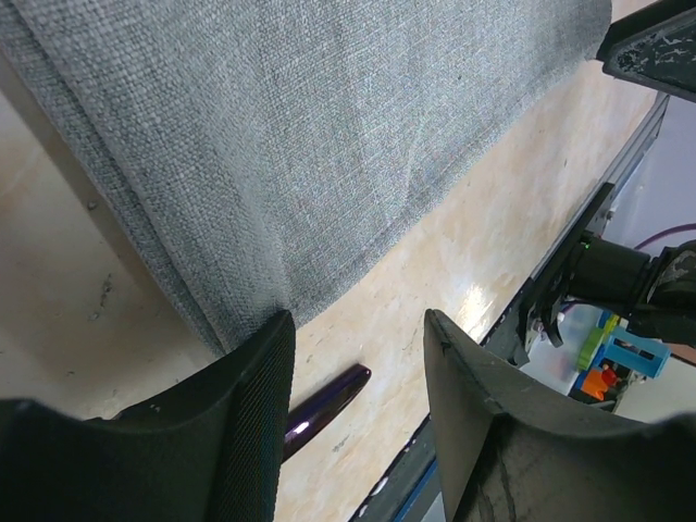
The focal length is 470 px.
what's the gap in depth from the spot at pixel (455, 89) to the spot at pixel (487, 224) 0.093 m behind.
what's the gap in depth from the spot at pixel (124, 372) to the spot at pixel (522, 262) 0.235 m behind.
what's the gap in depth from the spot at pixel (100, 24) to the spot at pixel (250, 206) 0.038 m behind.
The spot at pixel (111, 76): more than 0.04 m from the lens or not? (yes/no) yes
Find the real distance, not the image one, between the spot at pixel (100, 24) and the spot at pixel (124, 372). My estimate is 0.080 m.
